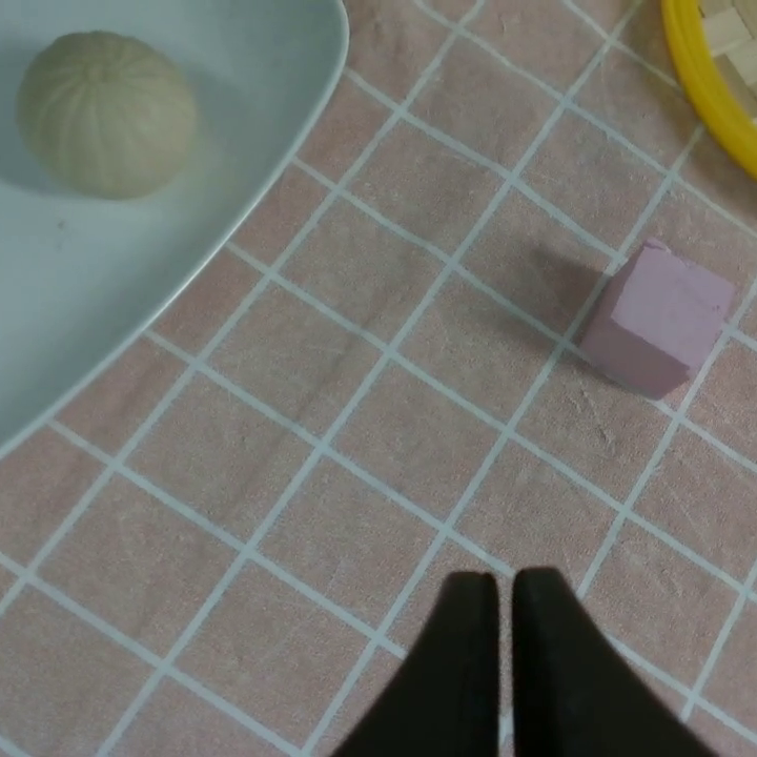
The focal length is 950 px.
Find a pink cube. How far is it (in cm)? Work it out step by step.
Pixel: (663, 306)
Edge pixels: (622, 382), (691, 263)
Size in the image = sqrt((691 - 622)^2 + (382 - 263)^2) = 138 px
Physical size: about 4.6 cm
Depth = focal length * physical size / size in the image = 950 * 4.6 / 138 = 31.7 cm
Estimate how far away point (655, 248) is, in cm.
31.1
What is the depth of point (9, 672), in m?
0.27
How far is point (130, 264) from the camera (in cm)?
30.6
